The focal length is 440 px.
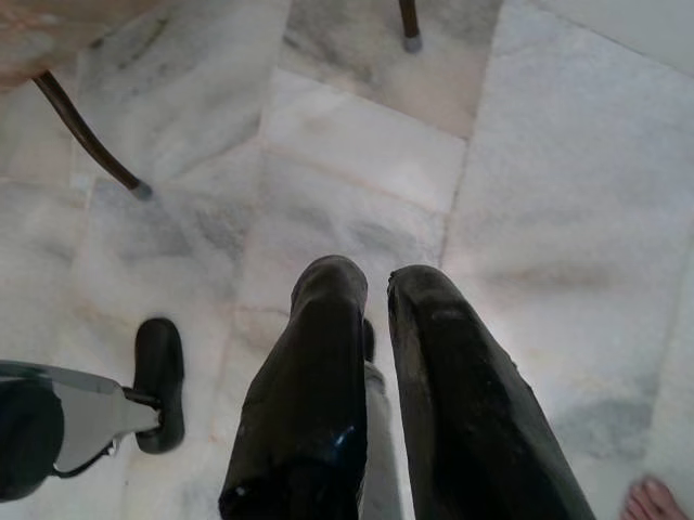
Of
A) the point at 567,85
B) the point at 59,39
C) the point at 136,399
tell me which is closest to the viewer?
the point at 59,39

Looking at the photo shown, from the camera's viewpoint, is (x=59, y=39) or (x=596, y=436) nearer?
(x=59, y=39)

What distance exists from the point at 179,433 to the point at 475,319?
67.3cm

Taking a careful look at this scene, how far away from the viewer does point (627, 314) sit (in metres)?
0.603

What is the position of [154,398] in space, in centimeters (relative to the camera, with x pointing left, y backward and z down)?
(26.3, -60.9, 19.9)

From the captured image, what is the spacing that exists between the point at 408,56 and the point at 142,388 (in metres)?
0.616

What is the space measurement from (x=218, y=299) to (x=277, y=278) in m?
0.095

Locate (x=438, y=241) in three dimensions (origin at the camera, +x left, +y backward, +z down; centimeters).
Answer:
(-13.7, -63.2, -2.1)

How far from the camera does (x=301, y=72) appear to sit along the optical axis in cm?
66.4

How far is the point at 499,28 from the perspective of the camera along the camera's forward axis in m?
0.642

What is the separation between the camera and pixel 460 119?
0.638 m

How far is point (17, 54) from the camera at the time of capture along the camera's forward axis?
1.364ft

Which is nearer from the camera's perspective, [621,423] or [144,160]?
[621,423]

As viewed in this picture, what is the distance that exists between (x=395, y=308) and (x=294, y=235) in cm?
57.0

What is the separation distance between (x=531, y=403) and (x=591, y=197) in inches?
25.57

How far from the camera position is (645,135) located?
0.621 m

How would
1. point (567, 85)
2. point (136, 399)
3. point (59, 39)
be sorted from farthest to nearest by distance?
point (567, 85), point (136, 399), point (59, 39)

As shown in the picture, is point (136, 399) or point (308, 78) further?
point (308, 78)

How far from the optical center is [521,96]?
2.081 feet

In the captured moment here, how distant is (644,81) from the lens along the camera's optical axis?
62.7cm

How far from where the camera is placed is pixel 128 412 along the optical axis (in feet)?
1.741

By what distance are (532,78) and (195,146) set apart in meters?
0.515

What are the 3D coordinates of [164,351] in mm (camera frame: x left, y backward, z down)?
(261, -636, 140)
